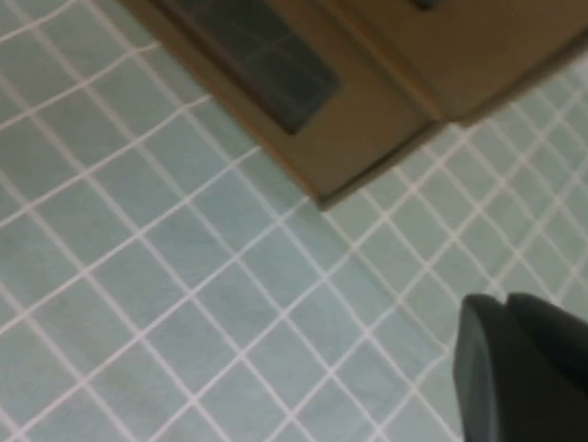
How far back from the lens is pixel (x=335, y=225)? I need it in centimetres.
42.4 centimetres.

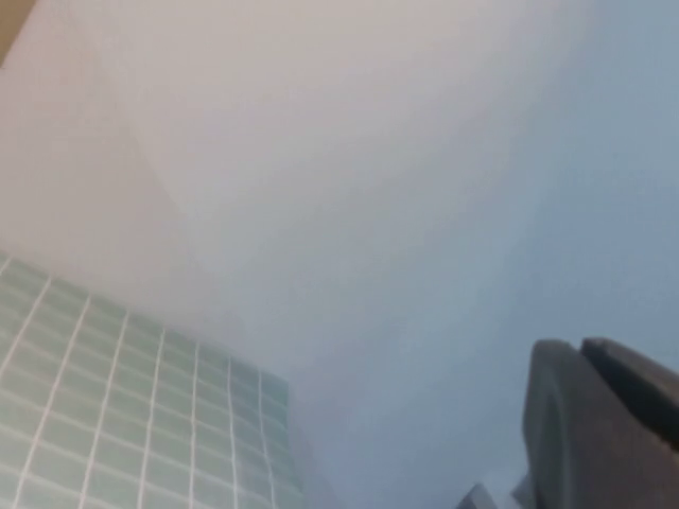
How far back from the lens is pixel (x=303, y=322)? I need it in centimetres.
80.4 centimetres.

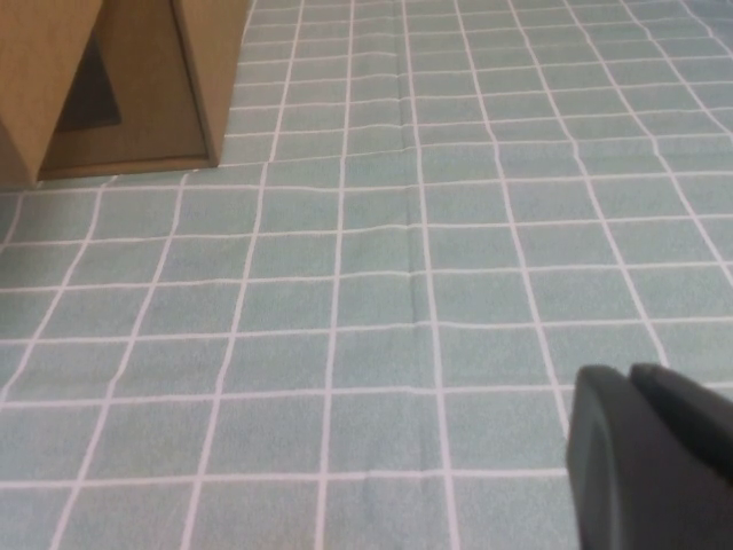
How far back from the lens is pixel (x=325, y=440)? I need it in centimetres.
28.3 centimetres.

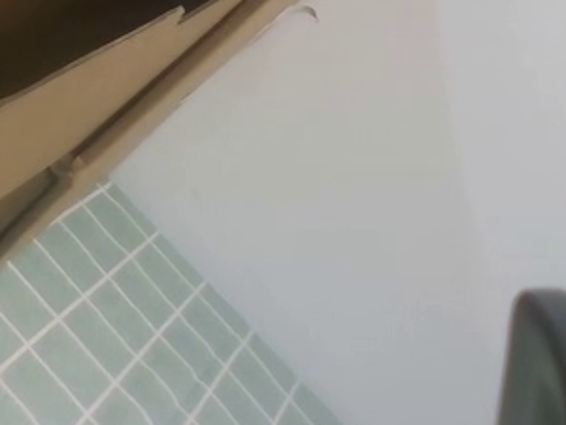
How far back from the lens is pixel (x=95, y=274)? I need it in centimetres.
70.7 centimetres.

